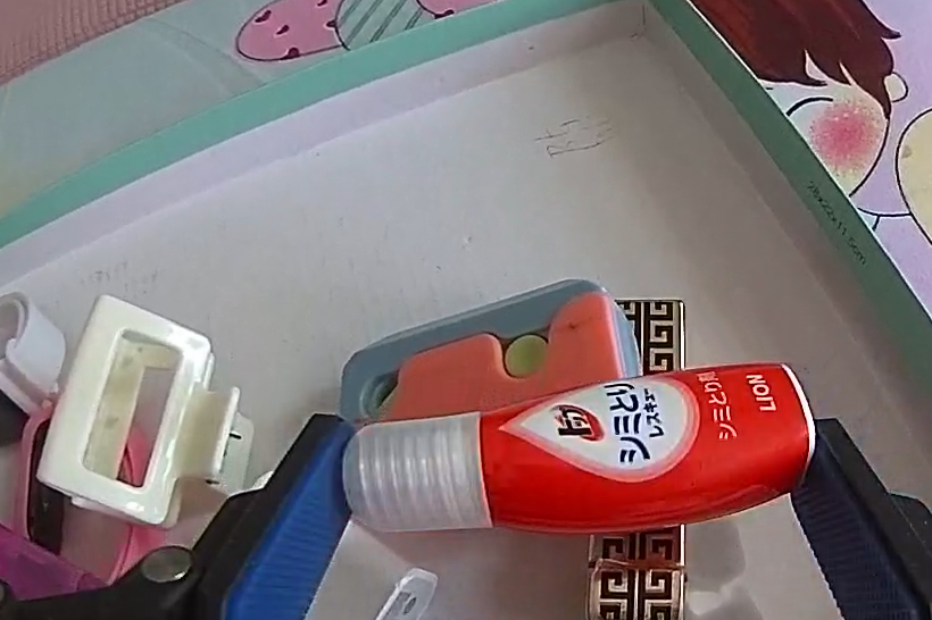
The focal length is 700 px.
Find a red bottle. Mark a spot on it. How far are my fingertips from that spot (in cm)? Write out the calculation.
Where the fingertips would meet: pixel (573, 430), depth: about 12.9 cm
Red bottle: pixel (697, 442), depth: about 10.1 cm
Forward = object depth - fingertip depth = 10.1 - 12.9 = -2.8 cm
Right of the fingertips: about 1.8 cm
Down from the fingertips: about -0.6 cm
Straight-line distance = sqrt(forward^2 + right^2 + down^2) = sqrt((-2.8)^2 + 1.8^2 + (-0.6)^2) = 3.4 cm
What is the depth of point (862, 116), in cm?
21.1
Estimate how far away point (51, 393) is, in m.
0.16
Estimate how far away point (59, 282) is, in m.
0.21
